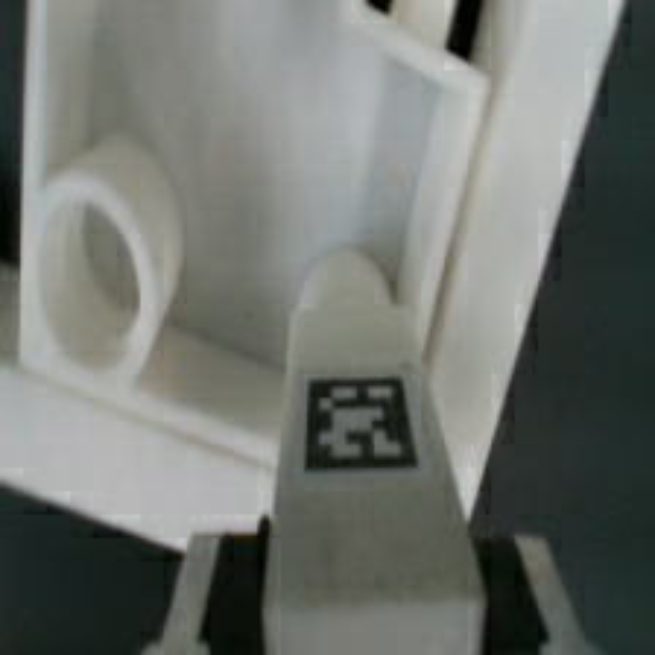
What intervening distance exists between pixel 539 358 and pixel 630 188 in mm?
40

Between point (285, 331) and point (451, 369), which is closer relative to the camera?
point (451, 369)

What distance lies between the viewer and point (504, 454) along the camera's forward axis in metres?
0.17

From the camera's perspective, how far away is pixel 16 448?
0.13m

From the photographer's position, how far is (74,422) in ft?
0.41

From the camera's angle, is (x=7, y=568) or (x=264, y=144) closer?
(x=264, y=144)

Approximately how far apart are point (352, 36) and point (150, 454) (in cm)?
8.7

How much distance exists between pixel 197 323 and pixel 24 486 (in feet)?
0.18

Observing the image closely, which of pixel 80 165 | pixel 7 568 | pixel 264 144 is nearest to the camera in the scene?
pixel 80 165

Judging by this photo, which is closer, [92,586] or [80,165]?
[80,165]

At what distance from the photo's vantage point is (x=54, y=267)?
0.401 ft

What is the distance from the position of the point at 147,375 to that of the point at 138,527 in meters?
0.03

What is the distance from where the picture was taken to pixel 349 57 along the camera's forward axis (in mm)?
132

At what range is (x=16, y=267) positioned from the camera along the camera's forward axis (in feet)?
0.47

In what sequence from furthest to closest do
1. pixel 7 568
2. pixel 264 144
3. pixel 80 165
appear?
pixel 7 568 > pixel 264 144 > pixel 80 165

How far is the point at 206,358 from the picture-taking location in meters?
0.14

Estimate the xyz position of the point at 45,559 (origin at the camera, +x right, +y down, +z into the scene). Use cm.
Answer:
(-10.5, 4.9, 16.9)

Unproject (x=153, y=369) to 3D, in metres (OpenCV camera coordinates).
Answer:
(-0.051, 0.008, 0.133)

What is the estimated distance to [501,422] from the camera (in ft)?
0.53

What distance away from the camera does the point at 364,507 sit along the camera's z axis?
2.88 inches

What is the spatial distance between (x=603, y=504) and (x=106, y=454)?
16.9 cm

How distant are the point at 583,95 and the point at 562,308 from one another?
0.06m

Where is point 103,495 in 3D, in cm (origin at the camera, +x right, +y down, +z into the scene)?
(-6.5, 2.8, 13.1)
